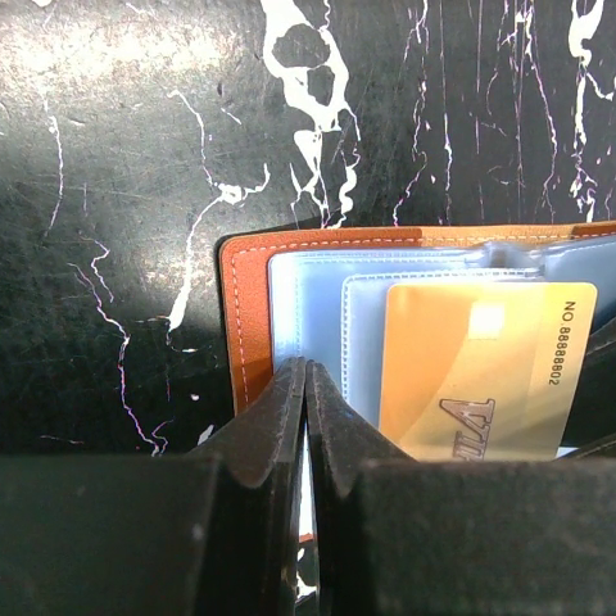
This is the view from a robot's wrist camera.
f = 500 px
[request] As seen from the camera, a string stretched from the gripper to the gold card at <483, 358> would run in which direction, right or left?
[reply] right
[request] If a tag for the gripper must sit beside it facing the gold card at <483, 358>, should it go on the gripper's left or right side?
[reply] right
